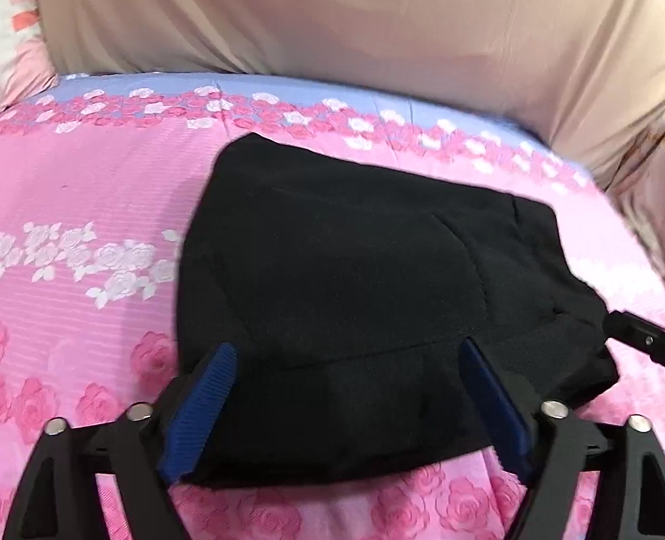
[request] Give the pixel coordinates of the black pants.
[reply] [347, 282]
[request] Taking 20 centimetres as the threshold, is the spot at [627, 295] beyond it from the camera? Write 1 for yes and 0 for no.
[reply] 1
